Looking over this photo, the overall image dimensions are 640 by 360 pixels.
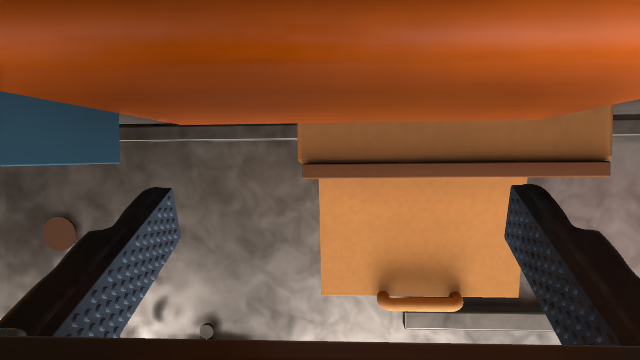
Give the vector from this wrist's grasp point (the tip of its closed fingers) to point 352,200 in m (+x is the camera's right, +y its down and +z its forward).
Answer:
(0.019, 0.005, 0.205)

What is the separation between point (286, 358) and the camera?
2.85 inches

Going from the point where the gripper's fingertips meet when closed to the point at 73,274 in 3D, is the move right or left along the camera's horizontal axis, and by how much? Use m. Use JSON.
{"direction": "left", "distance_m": 0.065}

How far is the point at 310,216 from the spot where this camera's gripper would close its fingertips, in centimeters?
87.6

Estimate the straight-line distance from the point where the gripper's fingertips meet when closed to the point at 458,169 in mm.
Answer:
105

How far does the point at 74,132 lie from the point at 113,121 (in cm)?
5.3

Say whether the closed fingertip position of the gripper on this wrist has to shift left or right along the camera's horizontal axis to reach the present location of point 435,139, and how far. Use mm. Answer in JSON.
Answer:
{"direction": "right", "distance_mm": 53}

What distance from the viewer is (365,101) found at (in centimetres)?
6.1

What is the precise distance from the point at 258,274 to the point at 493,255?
2.444 feet

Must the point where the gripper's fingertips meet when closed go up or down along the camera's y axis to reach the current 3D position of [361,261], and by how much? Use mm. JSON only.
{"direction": "down", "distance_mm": 53}

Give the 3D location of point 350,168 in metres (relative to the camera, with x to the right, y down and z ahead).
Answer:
(0.016, -0.006, 0.249)

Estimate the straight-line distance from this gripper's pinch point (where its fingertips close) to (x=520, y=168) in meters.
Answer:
0.125

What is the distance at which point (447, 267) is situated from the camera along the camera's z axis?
375mm

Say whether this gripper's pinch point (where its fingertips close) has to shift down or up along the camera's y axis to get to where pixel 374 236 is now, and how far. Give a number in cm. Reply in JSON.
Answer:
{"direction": "down", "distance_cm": 3.3}

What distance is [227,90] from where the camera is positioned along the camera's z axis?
0.050 metres

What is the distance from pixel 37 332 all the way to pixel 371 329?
0.997m

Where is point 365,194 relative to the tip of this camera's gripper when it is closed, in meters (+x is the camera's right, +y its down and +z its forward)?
(0.028, 0.000, 0.203)

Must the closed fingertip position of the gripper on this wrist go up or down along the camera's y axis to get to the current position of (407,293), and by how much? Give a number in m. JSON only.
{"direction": "down", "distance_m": 0.079}

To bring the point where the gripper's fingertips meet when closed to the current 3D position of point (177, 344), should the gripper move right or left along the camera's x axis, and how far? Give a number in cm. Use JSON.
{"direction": "left", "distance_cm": 2.8}

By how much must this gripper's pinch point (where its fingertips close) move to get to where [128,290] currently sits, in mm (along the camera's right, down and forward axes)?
(-58, 19, -32)
